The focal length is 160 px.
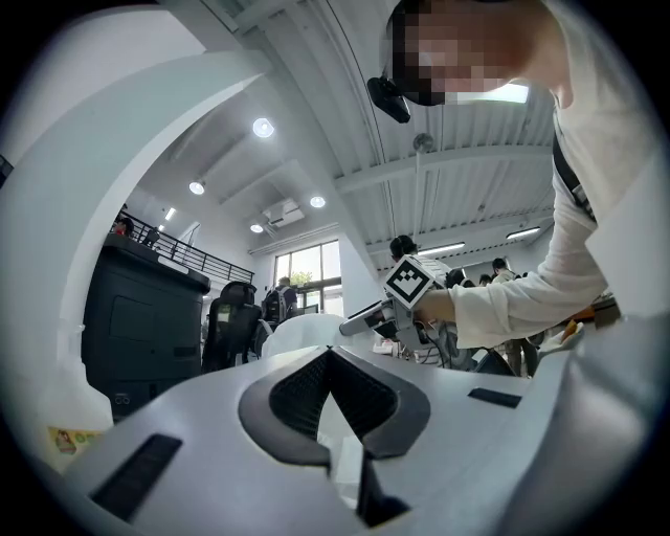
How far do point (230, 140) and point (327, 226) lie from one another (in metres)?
4.189

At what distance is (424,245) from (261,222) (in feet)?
19.389

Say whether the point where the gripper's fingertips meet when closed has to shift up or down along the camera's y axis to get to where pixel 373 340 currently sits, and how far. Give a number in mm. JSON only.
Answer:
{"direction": "down", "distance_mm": 97}

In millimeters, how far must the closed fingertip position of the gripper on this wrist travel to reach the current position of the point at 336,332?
206

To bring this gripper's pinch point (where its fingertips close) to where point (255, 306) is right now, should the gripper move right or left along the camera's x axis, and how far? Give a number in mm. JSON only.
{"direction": "left", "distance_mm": 623}

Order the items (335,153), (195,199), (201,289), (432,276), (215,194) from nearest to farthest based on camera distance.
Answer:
(432,276) < (201,289) < (335,153) < (195,199) < (215,194)

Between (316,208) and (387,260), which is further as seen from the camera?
(316,208)

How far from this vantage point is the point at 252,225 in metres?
5.949

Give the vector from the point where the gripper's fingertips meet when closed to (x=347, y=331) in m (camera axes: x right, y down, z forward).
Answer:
(0.017, 0.069, 0.184)

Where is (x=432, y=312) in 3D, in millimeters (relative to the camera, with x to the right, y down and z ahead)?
(174, 78, 247)

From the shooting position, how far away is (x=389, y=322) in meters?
0.290

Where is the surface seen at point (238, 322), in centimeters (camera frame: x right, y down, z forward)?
(-67.4, 38.6, 98.2)

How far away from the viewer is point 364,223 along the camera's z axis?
2919mm

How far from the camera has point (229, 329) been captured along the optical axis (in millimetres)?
919

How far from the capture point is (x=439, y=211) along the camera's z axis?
102.31 inches

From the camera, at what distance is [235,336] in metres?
0.961

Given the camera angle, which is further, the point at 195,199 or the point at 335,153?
the point at 195,199

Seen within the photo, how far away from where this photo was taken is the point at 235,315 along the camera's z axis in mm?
960

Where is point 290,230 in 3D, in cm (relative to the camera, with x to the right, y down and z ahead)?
(-178.9, -154.3, 628.2)

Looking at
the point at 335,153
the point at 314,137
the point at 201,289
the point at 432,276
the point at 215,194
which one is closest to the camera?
the point at 432,276

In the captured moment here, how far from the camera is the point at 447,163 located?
148.3cm

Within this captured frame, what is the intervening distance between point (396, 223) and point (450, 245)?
63.93 inches

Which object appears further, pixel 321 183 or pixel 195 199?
pixel 195 199

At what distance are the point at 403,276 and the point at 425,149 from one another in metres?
1.669

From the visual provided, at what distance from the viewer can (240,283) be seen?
42.09 inches

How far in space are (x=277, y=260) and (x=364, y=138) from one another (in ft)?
20.644

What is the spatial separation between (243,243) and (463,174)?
7680 millimetres
